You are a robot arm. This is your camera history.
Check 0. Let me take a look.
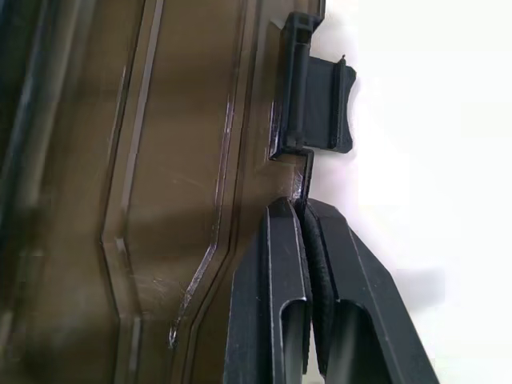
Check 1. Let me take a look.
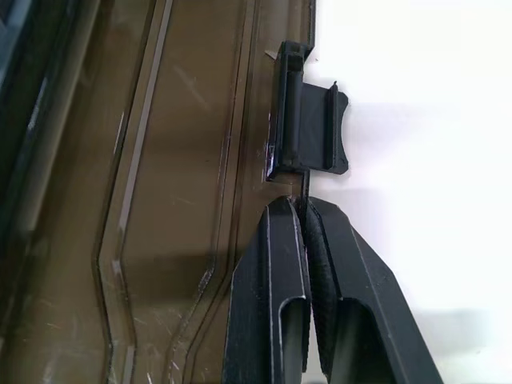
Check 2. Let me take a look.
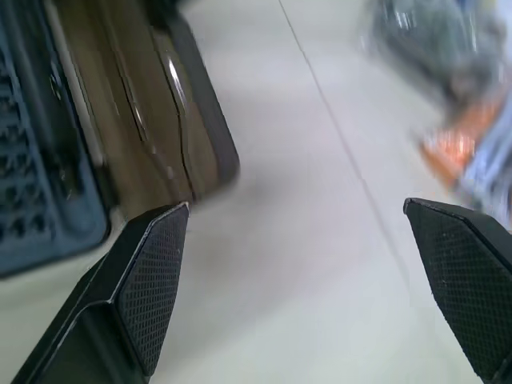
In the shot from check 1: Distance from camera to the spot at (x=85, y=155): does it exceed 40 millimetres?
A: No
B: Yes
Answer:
B: Yes
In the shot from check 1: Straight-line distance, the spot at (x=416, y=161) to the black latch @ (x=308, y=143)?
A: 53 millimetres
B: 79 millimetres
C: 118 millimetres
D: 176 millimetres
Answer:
A: 53 millimetres
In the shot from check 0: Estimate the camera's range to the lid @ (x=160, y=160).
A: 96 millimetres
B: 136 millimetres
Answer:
A: 96 millimetres
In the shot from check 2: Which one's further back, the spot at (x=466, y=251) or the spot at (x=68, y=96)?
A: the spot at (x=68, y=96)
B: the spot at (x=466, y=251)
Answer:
A: the spot at (x=68, y=96)
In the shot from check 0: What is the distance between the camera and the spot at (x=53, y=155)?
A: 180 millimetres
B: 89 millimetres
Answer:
B: 89 millimetres
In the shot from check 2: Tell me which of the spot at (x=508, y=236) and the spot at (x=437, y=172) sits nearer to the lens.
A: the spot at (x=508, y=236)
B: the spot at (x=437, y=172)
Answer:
A: the spot at (x=508, y=236)
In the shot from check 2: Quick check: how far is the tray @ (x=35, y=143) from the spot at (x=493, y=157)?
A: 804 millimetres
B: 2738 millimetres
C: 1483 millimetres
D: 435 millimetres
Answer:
D: 435 millimetres
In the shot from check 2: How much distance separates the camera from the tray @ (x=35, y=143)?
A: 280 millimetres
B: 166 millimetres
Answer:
B: 166 millimetres
